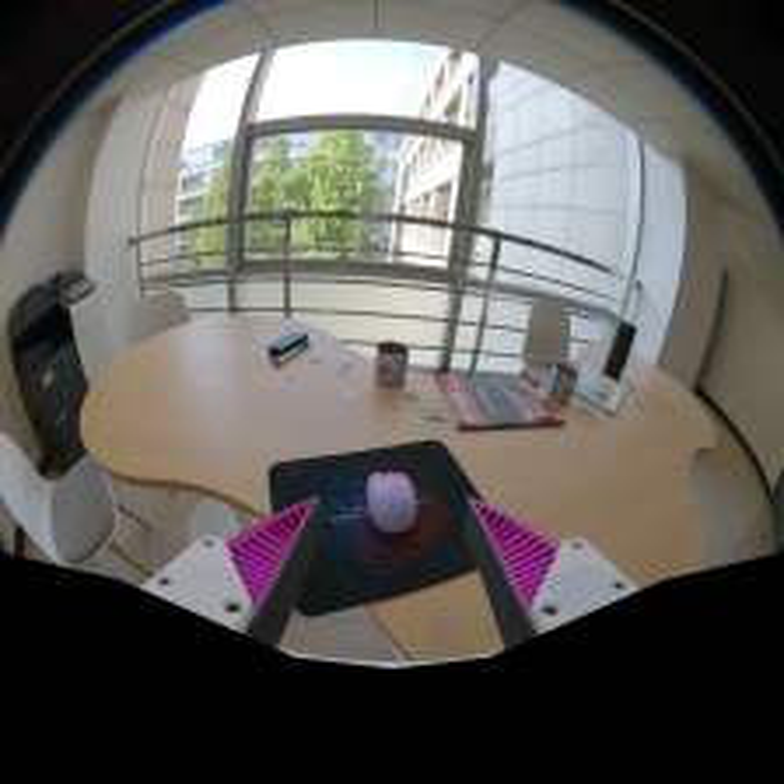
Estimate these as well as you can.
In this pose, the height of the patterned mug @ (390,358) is 8.6 centimetres.
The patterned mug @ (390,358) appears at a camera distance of 64.7 centimetres.
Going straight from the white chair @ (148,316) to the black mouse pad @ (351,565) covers 143.3 centimetres.
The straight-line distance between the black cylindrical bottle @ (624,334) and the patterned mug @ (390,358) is 84.3 centimetres.
